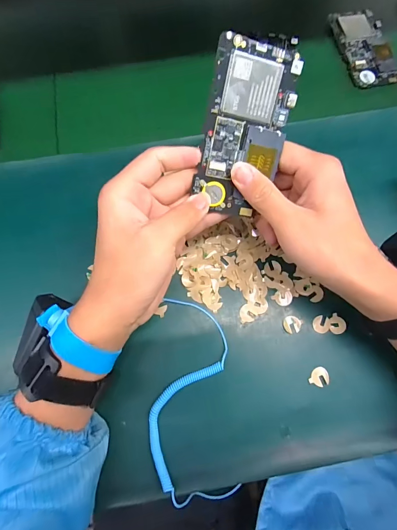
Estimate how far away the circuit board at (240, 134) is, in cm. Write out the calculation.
Edges: (269, 35), (235, 216)
Actual size ≈ 14.5 cm
Size in the image = √((269 - 235)² + (216 - 35)²) = 184 px
Focal length ≈ 310 px
Distance = focal length × actual size / size in the image = 310 × 14.5 / 184 = 24.4 cm
